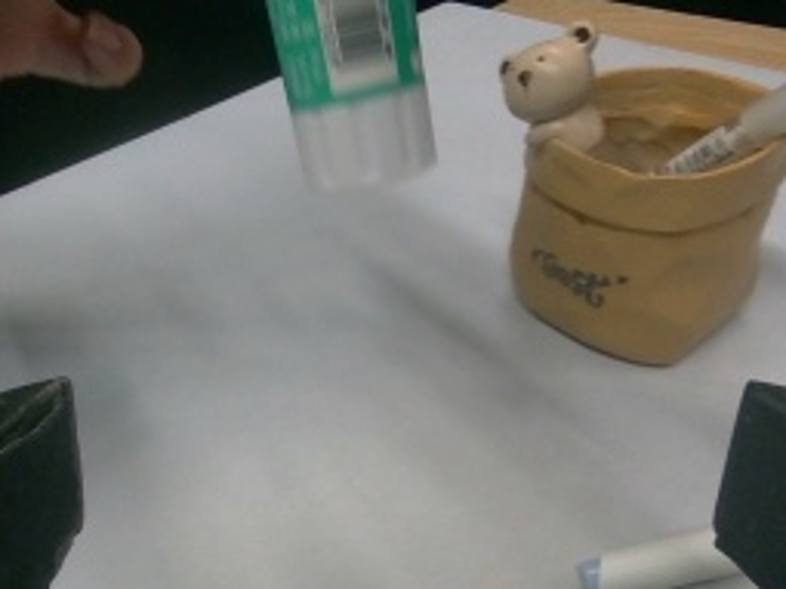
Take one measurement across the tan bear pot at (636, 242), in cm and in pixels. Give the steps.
True size ≈ 9.9 cm
Edges: (607, 351), (686, 68)
Size in pixels = √((686 - 607)² + (351 - 68)²) = 294 px
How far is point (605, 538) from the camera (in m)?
0.195
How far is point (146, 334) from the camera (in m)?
0.313
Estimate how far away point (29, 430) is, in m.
0.076
